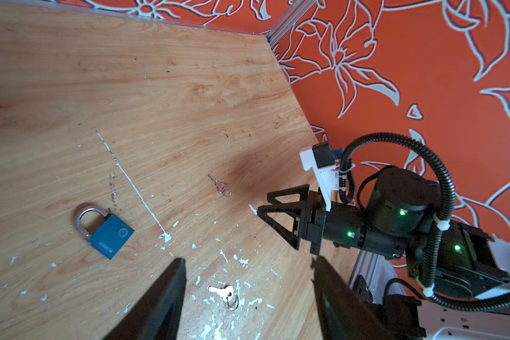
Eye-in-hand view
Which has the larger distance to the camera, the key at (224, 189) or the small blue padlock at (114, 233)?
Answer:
key
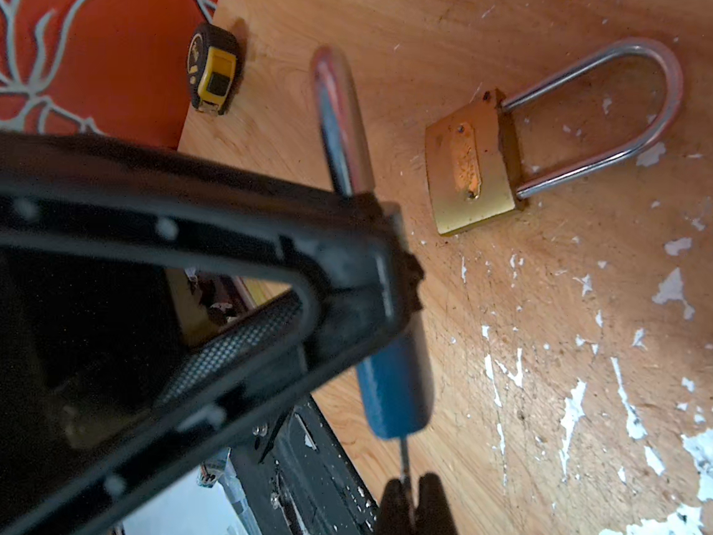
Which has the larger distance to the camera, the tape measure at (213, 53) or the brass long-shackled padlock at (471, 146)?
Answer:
tape measure
